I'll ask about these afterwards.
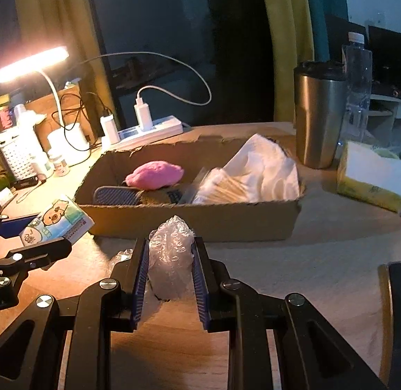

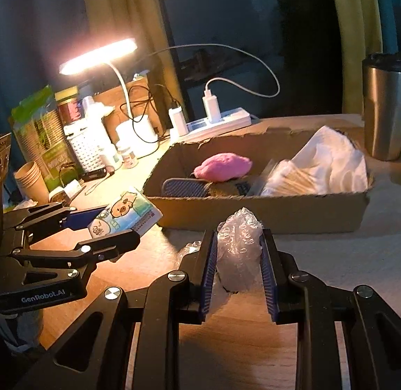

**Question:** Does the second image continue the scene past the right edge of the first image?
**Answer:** no

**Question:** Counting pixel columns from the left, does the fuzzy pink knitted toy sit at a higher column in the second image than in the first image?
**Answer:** yes

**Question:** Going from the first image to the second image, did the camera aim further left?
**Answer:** yes

